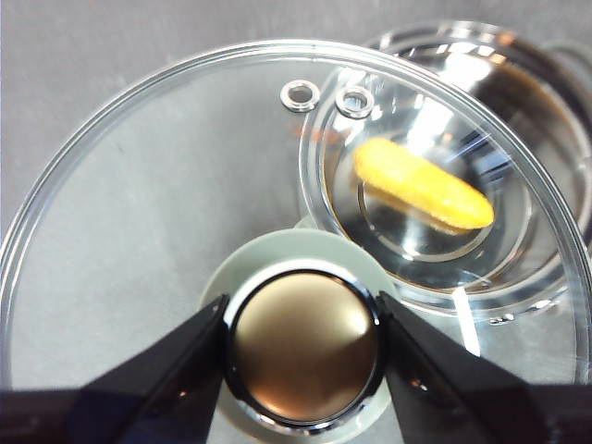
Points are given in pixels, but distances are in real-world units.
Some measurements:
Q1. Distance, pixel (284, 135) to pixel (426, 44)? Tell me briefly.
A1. The Euclidean distance from pixel (284, 135) to pixel (426, 44) measures 19.0 centimetres.

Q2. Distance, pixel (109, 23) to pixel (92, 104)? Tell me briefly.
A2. The Euclidean distance from pixel (109, 23) to pixel (92, 104) measures 11.7 centimetres.

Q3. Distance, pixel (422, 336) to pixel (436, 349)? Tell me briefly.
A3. The Euclidean distance from pixel (422, 336) to pixel (436, 349) measures 0.6 centimetres.

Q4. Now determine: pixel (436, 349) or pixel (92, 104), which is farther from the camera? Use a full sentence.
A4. In this photo, of pixel (436, 349) and pixel (92, 104), the more distant one is pixel (92, 104).

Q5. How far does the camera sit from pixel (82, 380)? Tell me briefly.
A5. Pixel (82, 380) appears at a camera distance of 43.1 centimetres.

